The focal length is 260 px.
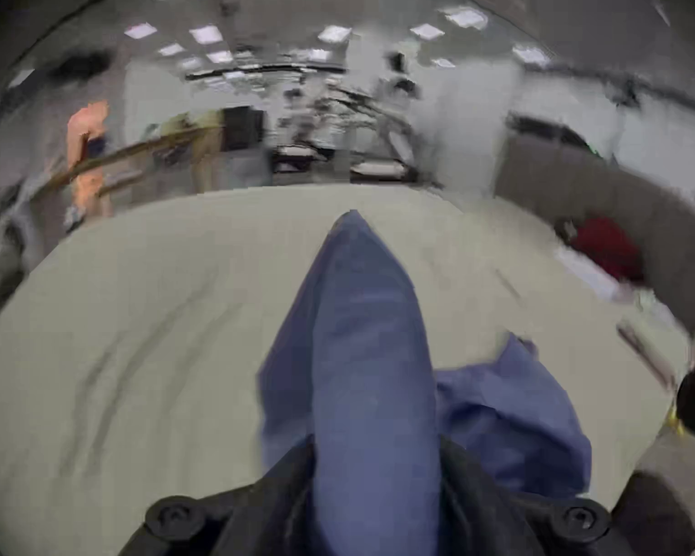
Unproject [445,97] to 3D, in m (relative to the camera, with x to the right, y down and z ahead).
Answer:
(1.153, -2.368, 2.660)

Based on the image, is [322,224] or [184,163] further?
[184,163]

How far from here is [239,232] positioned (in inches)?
21.27

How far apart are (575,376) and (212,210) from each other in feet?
2.939

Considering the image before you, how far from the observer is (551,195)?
0.768 meters

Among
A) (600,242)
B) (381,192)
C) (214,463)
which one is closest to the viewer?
(214,463)

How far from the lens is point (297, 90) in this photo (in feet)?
9.503

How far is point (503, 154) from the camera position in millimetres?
1006

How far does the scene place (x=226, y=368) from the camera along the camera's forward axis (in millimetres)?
238

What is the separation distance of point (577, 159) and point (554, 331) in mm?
809

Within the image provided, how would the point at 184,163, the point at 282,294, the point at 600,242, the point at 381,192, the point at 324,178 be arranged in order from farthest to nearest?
the point at 184,163 → the point at 324,178 → the point at 381,192 → the point at 600,242 → the point at 282,294

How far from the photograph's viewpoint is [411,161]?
8.017 feet

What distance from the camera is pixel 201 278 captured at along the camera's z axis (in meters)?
0.385

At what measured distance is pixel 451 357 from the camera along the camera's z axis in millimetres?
257

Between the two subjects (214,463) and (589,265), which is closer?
(214,463)

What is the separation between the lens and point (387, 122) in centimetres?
222.3

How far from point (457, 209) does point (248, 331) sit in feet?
2.406

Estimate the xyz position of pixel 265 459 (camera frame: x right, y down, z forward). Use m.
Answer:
(-0.069, 0.138, 0.162)

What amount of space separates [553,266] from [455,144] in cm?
286.8

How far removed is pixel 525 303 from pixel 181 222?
2.692 feet

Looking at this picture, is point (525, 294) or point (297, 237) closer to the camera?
point (525, 294)

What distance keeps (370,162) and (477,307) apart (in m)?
2.385

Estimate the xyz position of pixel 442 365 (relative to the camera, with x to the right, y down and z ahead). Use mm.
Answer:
(99, 92, 247)
